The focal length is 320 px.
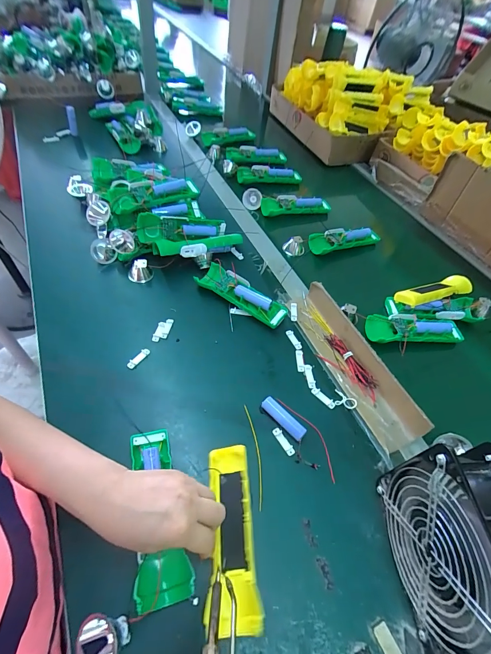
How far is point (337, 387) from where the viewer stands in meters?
0.467

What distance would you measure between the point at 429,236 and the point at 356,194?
0.275 metres

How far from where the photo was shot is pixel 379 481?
38.0 cm

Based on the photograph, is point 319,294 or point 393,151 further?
point 393,151

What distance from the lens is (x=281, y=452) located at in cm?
40.4

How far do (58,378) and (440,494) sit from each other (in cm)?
45.6

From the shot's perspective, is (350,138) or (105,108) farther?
(105,108)

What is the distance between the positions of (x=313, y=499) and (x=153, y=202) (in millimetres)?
557

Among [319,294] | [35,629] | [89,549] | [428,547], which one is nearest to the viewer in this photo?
[35,629]

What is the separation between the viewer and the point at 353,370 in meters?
0.478

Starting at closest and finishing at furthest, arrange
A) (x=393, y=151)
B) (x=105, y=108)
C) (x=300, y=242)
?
(x=300, y=242), (x=393, y=151), (x=105, y=108)

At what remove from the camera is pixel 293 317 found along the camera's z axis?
537mm

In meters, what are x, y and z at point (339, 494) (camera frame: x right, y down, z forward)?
(0.112, 0.198, 0.380)

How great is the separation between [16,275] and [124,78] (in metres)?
0.948

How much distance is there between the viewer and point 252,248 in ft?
2.119

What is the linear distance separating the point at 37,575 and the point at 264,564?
0.207m

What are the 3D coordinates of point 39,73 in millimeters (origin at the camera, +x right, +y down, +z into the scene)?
(-674, -829, 1048)

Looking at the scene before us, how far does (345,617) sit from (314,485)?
0.119 m

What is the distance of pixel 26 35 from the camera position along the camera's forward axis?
1068 mm

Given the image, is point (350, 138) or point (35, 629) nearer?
point (35, 629)

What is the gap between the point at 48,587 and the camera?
0.254 m

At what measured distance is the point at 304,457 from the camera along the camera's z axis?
0.401 meters

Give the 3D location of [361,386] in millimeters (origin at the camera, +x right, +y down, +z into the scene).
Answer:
(169, 86, 467)
